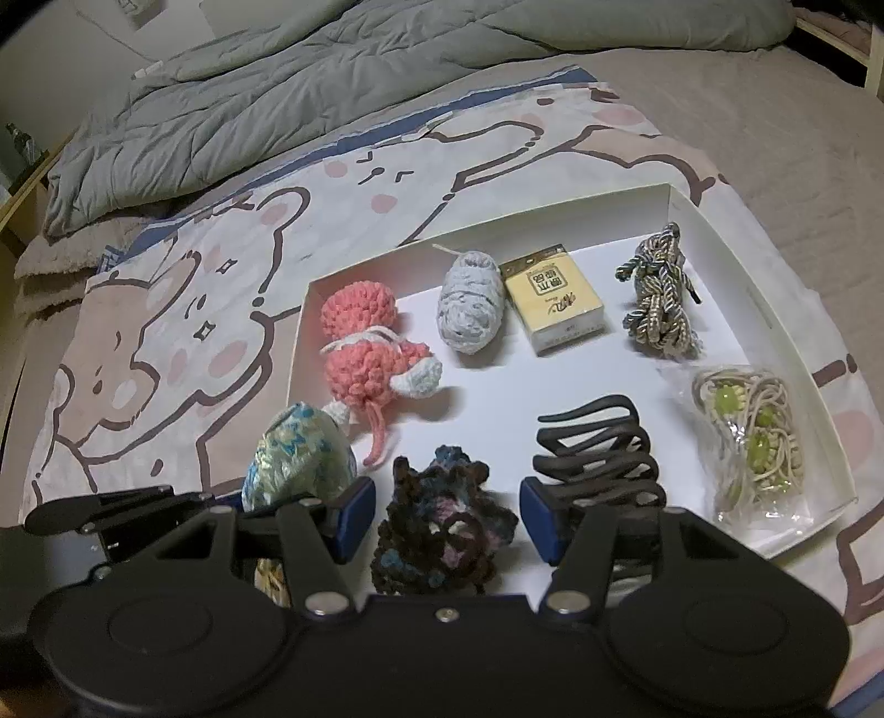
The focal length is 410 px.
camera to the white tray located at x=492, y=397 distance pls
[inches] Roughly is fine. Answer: 11 inches
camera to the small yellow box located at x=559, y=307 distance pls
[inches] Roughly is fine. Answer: 10 inches
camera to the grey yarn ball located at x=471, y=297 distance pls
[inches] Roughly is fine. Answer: 11 inches
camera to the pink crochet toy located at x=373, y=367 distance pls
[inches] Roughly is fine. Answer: 10 inches
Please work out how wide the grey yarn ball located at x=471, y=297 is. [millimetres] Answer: 46 millimetres
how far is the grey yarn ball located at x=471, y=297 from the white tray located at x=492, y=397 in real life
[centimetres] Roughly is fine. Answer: 7 centimetres
